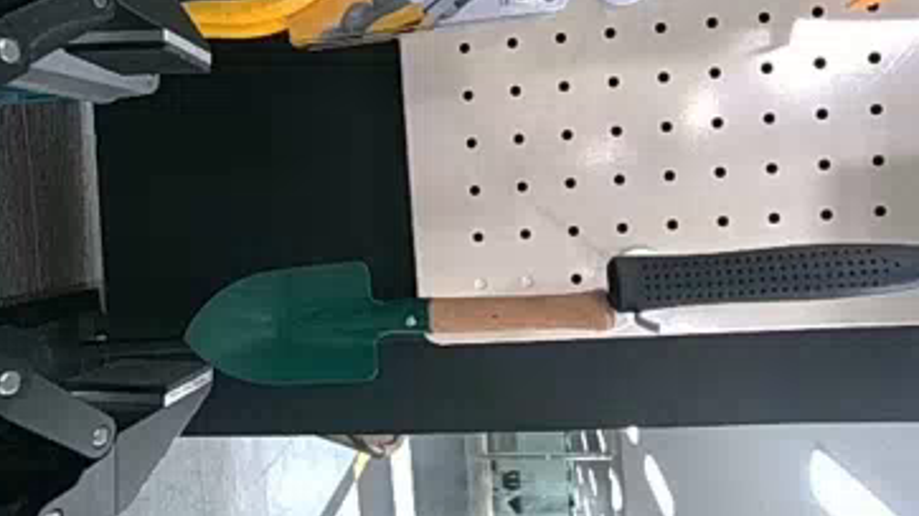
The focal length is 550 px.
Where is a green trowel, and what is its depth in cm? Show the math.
Position in the image: (298, 324)
Edges: (191, 322), (610, 322)
Size in the image = 610 − 191 = 419 px
Physical size ≈ 20.7 cm
Depth = focal length × physical size ÷ size in the image = 550 × 20.7 ÷ 419 = 27.2 cm
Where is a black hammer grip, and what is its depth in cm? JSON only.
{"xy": [778, 278], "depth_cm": 23.3}
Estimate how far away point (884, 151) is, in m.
0.31
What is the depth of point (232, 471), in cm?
122.8
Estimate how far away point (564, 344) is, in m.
0.37
